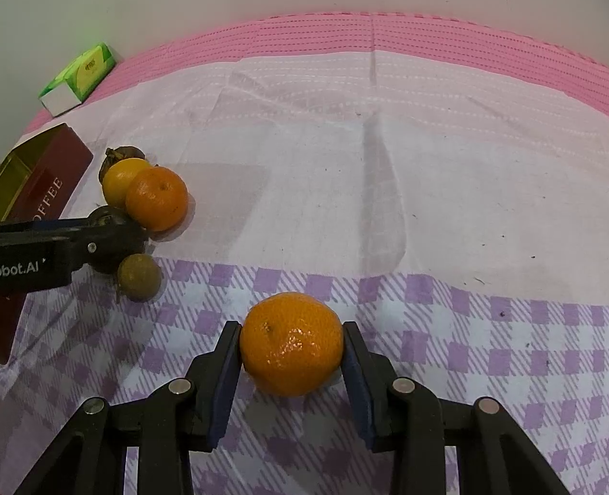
Q: Quick one: depth of the small brownish-green fruit seen at (x=139, y=275)? Answer in centimeters.
A: 13 centimetres
Q: Find the distance between point (x=87, y=43) and the camera. Answer in centimeters.
A: 34 centimetres
Q: Taking 10 centimetres as the threshold, is point (x=251, y=188) beyond it from the camera? Write 1 for yes and 0 for no.
A: 1
Q: What's the camera's distance to point (x=138, y=419)? Answer in centimeters.
A: 6 centimetres
Q: Compare the depth of point (x=318, y=152) and point (x=326, y=392); which is closer to the camera?
A: point (x=326, y=392)
Q: dist the small brownish-green fruit seen at (x=139, y=275) to point (x=493, y=443)? Answer in centimeters.
A: 16 centimetres
Q: Which lies at the greater depth: point (x=493, y=443) or point (x=234, y=100)?
A: point (x=234, y=100)
